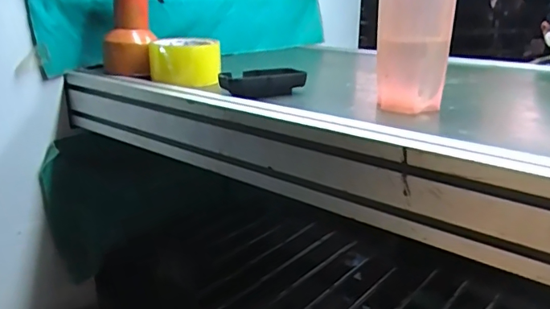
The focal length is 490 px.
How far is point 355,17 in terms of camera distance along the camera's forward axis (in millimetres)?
1223

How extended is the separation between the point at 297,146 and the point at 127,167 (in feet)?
1.10

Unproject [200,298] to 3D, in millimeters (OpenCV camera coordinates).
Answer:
(-152, 293, 992)

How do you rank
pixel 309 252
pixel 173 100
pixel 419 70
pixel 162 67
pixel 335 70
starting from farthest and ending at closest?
pixel 335 70 → pixel 309 252 → pixel 162 67 → pixel 173 100 → pixel 419 70

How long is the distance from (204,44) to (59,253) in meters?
0.41

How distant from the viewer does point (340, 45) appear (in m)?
1.19

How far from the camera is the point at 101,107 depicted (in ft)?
2.19

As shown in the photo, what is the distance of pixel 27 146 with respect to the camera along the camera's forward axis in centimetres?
67.3

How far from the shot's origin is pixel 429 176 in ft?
1.26

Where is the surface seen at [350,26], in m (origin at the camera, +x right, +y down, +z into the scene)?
(0.188, -0.321, 1.216)

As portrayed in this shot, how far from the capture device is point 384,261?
1.02m

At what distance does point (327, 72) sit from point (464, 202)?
859 mm

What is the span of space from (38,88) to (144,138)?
0.16 meters

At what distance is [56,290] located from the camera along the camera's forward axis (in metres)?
0.77

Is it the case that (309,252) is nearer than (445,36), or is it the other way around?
(445,36)

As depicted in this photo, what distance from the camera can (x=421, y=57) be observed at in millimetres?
491

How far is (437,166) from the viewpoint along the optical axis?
0.38 meters

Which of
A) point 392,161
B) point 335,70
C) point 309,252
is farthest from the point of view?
point 335,70

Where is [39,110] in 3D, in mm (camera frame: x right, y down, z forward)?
(-313, -58, 646)

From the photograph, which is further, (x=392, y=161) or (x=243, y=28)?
(x=243, y=28)

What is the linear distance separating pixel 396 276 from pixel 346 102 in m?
0.50

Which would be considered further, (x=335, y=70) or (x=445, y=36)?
(x=335, y=70)

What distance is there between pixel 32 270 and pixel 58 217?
0.09 m
